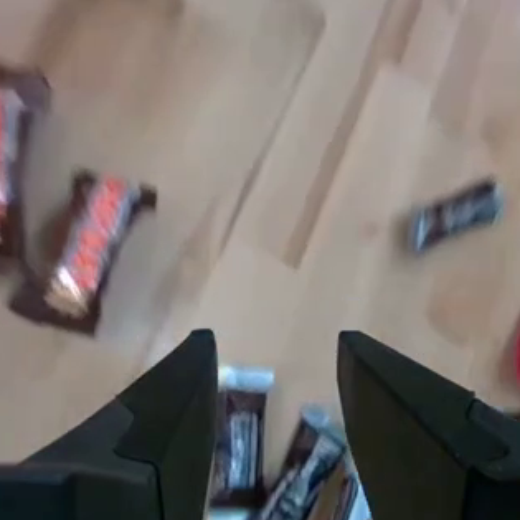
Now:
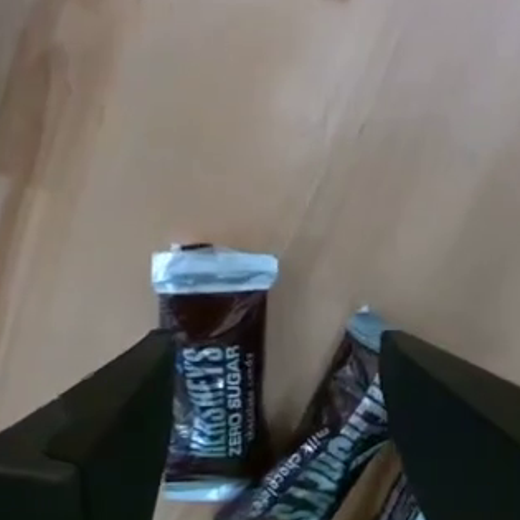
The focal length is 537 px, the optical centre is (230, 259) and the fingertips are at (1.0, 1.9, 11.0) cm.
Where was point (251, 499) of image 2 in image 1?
[258, 517]
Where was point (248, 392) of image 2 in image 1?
[259, 447]
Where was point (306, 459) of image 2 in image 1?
[289, 484]
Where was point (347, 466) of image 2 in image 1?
[309, 492]
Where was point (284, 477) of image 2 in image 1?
[277, 498]
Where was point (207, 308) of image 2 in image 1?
[242, 397]
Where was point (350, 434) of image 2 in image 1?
[310, 469]
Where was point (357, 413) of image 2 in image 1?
[312, 455]
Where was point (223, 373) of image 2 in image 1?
[248, 433]
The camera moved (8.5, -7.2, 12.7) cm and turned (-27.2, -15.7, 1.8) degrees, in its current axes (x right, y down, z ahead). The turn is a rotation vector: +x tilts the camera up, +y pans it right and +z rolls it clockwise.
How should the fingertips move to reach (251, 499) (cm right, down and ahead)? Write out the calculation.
Match in image 1: (258, 517)
Lens distortion: small
With the camera's turn undone = (258, 517) rotated by (27.2, 15.7, -1.8) degrees = (407, 246)
Disparity in y = 246 - 499 = -253 px
Pixels from centre = 246 - 259 = -13 px
Depth = (focal length * move down - pixels from centre * move ahead) / disparity = (537 * (-7.2) - (-13) * 12.7) / (-253) = (-3866.4 - (-165.1)) / (-253) = -3701.3 / (-253) = 14.6 cm
Right of the camera = (x - centre x) * depth / focal length = (251 - 230) * 14.6 / 537 = 0.6 cm
Down from the camera = (y - centre y) * depth / focal length = (499 - 259) * 14.6 / 537 = 6.5 cm
Offset = (right, down, depth) - fingertips = (0.6, 6.5, 14.6) - (1.0, 1.9, 11.0) = (-0.4, 4.6, 3.6) cm
Would the fingertips close on that exact spot? no
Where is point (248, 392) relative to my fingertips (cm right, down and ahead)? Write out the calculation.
Match in image 1: (259, 447)
Lens distortion: small
With the camera's turn undone = (259, 447) rotated by (27.2, 15.7, -1.8) degrees = (412, 182)
Disparity in y = 182 - 392 = -210 px
Pixels from centre = 182 - 259 = -77 px
Depth = (focal length * move down - pixels from centre * move ahead) / disparity = (537 * (-7.2) - (-77) * 12.7) / (-210) = (-3866.4 - (-977.9)) / (-210) = -2888.5 / (-210) = 13.8 cm
Right of the camera = (x - centre x) * depth / focal length = (248 - 230) * 13.8 / 537 = 0.5 cm
Down from the camera = (y - centre y) * depth / focal length = (392 - 259) * 13.8 / 537 = 3.4 cm
Offset = (right, down, depth) - fingertips = (0.5, 3.4, 13.8) - (1.0, 1.9, 11.0) = (-0.5, 1.5, 2.8) cm
Would the fingertips close on that exact spot? no
